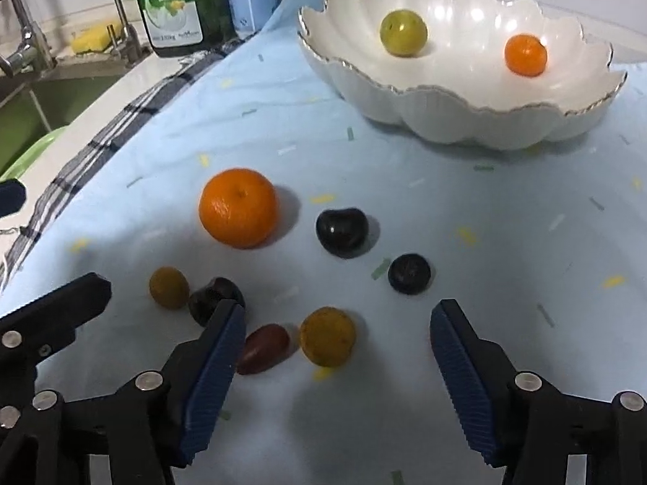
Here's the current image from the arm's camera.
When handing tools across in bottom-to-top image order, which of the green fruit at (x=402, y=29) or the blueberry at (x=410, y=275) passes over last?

the green fruit

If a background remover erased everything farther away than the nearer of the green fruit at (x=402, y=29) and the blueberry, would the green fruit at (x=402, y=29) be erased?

yes

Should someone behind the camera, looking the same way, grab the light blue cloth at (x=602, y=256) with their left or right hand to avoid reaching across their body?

right

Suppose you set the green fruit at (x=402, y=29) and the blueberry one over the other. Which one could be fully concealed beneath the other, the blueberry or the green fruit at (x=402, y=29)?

the blueberry

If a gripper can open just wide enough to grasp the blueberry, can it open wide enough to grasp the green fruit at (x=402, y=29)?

no

